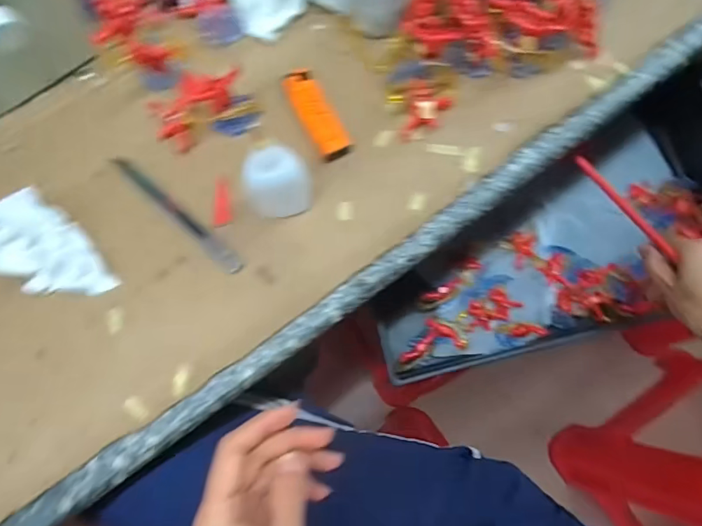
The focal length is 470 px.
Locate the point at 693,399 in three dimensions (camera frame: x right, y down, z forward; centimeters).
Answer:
(73.8, 29.5, 101.5)

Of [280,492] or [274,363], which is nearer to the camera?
[280,492]

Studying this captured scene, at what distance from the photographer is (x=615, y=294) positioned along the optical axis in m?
0.57

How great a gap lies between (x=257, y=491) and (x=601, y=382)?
3.141 feet

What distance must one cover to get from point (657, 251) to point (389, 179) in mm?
302

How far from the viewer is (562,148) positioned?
37.7 cm

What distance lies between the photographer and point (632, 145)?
2.104 feet

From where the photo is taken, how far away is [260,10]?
15.39 inches

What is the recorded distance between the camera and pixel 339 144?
0.36 metres

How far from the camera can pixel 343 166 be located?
1.176 ft

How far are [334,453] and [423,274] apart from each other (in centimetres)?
35.0

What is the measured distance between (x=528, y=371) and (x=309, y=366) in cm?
53.7

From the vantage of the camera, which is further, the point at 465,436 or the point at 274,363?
the point at 465,436

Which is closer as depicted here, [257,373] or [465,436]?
[257,373]

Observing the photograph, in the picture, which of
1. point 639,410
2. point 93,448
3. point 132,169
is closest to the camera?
point 93,448

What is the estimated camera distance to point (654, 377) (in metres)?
1.00

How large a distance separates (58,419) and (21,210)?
5.96 inches

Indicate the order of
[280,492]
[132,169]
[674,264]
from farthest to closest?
[674,264]
[132,169]
[280,492]

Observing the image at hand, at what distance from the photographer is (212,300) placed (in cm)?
34.0

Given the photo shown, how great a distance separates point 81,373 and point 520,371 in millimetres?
916

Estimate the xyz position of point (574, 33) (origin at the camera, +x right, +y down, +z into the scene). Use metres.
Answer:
(0.177, -0.182, 0.372)

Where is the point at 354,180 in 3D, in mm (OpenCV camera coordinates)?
(3, -64, 358)

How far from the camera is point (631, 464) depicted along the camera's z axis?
84.8 centimetres
